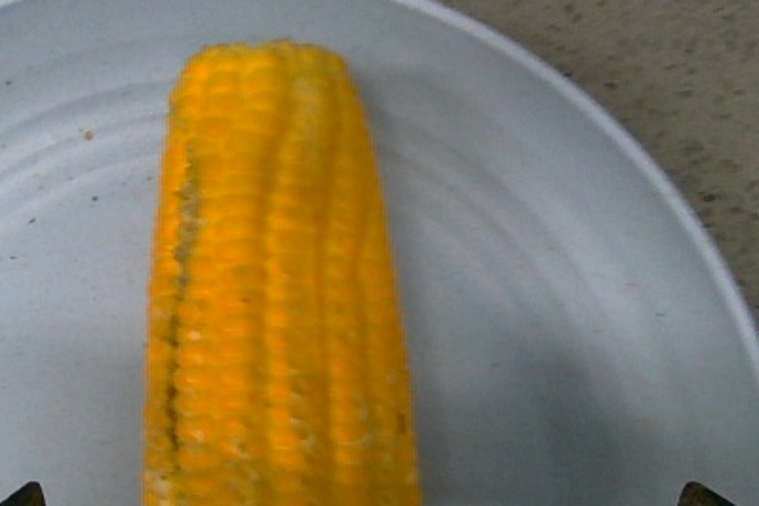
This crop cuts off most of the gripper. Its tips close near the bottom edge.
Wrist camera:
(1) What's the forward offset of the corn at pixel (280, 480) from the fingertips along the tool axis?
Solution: 0.6 in
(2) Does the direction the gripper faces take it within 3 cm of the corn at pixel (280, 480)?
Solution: yes
